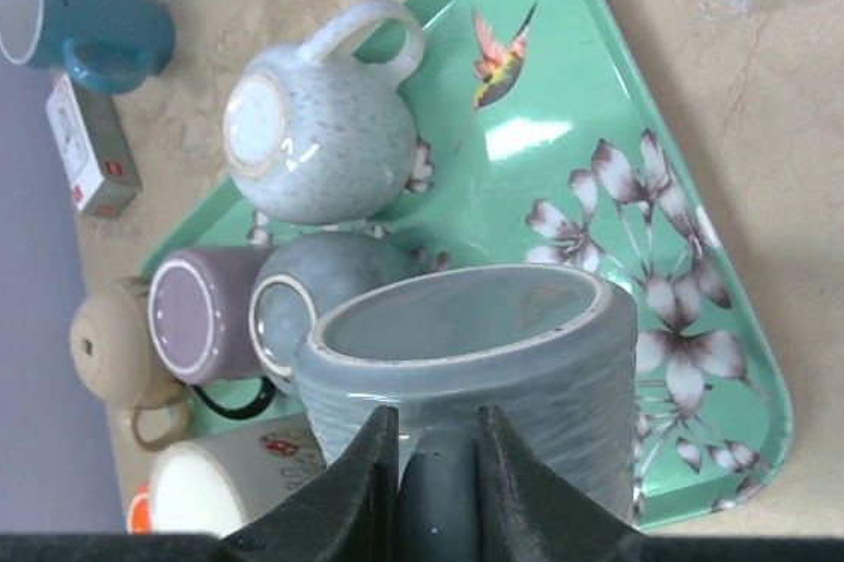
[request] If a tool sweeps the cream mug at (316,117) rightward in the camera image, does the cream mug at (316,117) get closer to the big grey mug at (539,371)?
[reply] yes
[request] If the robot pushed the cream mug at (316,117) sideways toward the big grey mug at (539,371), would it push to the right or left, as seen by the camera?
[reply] right
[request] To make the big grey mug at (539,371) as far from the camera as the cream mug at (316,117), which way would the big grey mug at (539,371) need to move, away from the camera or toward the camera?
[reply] away from the camera
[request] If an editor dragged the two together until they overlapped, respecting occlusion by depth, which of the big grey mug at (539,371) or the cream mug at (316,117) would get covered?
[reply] the cream mug
